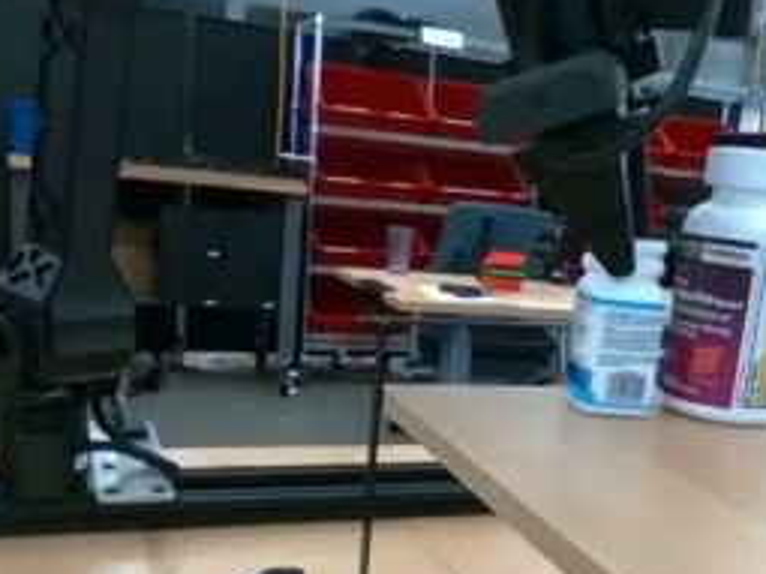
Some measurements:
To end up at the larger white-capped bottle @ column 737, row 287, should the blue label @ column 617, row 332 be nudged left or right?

right

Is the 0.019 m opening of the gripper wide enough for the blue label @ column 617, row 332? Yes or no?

no

